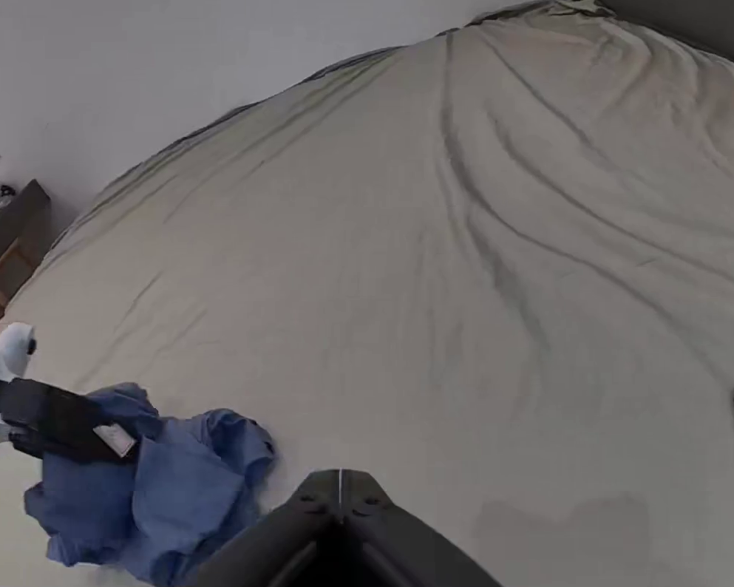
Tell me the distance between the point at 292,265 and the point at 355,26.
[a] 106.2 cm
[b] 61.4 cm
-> [a] 106.2 cm
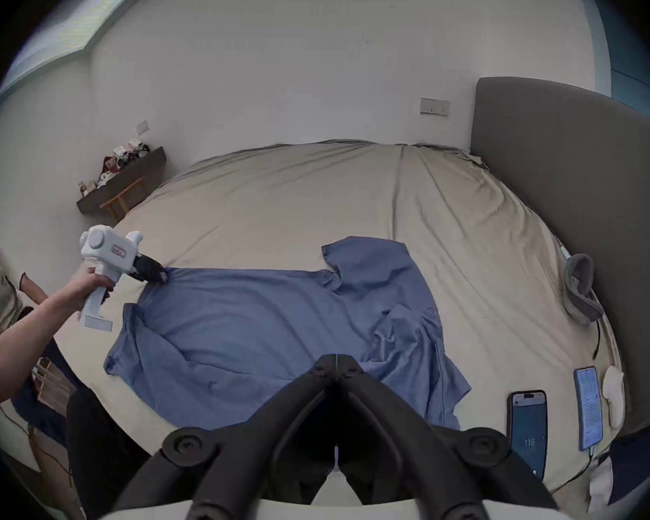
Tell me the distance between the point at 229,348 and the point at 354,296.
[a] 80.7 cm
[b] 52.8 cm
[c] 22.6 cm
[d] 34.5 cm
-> [c] 22.6 cm
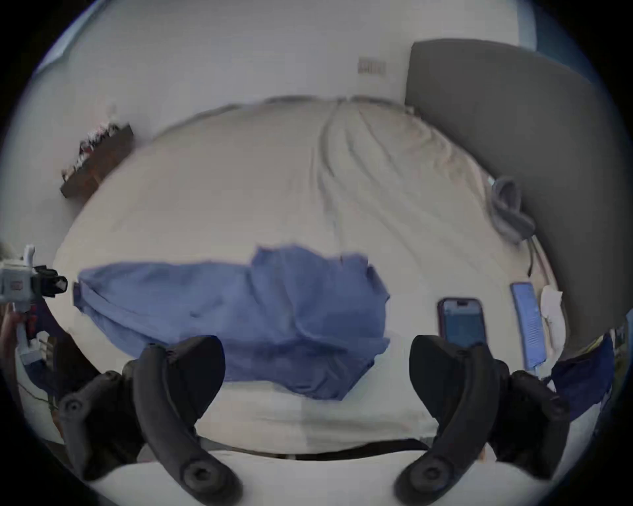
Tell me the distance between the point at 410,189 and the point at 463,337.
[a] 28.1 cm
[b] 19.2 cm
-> [a] 28.1 cm
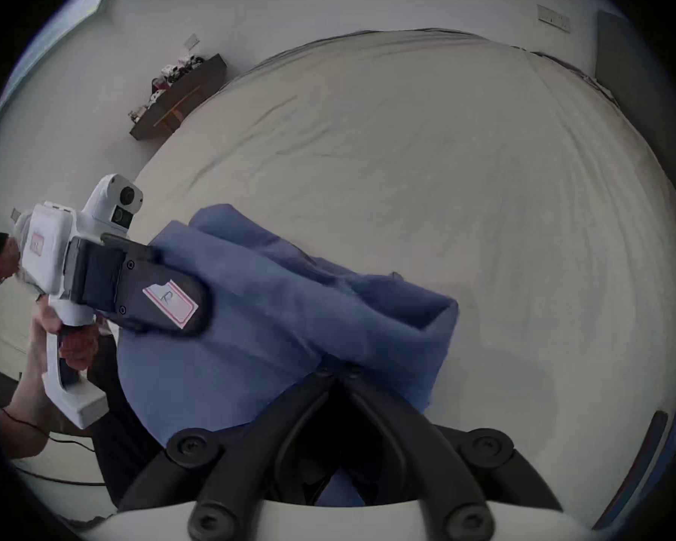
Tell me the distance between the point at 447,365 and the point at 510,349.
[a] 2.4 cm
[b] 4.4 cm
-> [b] 4.4 cm
